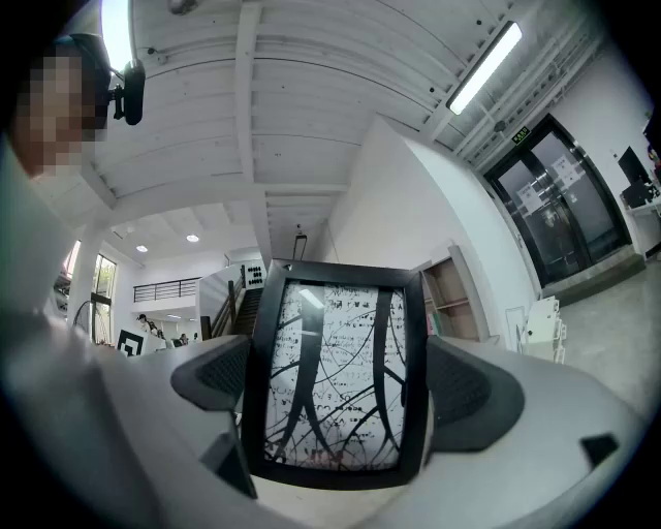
From the camera, how far is pixel 325,272 (feet)? Digits only. -> 0.3
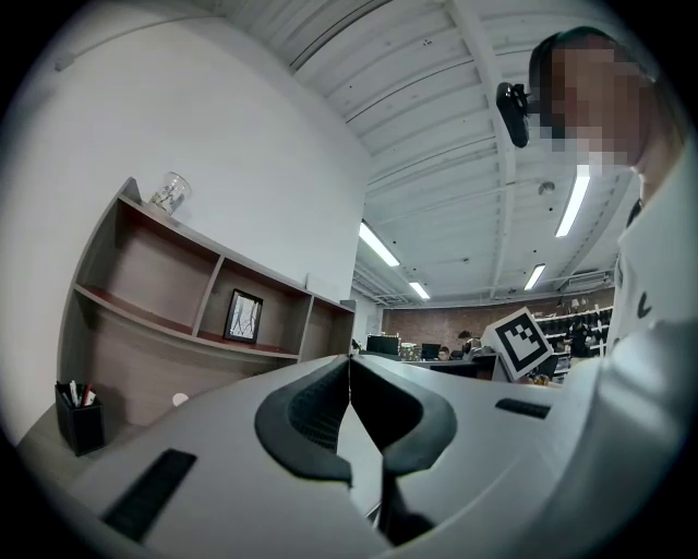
From the camera, how far is pixel 201,294 (feet)? Digits only. -> 1.3
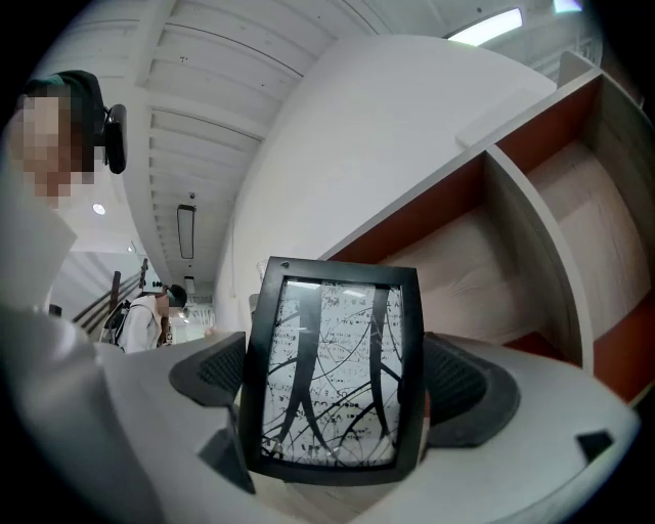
From the camera, how far is pixel 460,289 (feet)? Digits only. -> 0.6
